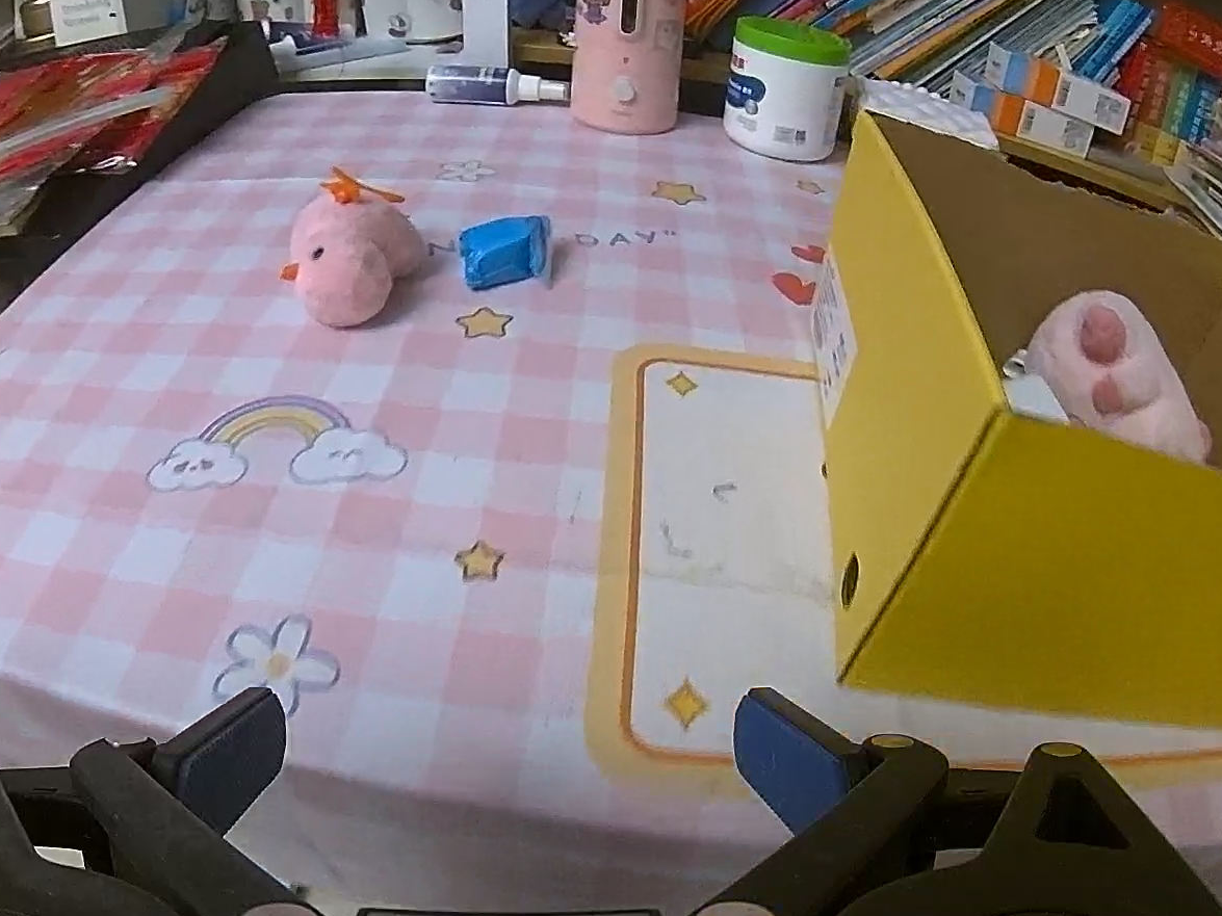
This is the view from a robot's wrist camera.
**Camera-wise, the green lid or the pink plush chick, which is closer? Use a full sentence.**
Of the green lid and the pink plush chick, the shallower in depth is the pink plush chick.

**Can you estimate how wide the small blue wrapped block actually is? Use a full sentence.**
A grasp on the small blue wrapped block requires a jaw opening of about 2 inches.

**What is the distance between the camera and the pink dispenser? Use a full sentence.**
The pink dispenser lies at roughly 19 inches from the camera.

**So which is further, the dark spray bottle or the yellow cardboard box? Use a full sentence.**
Between the dark spray bottle and the yellow cardboard box, the object deeper in the scene is the dark spray bottle.

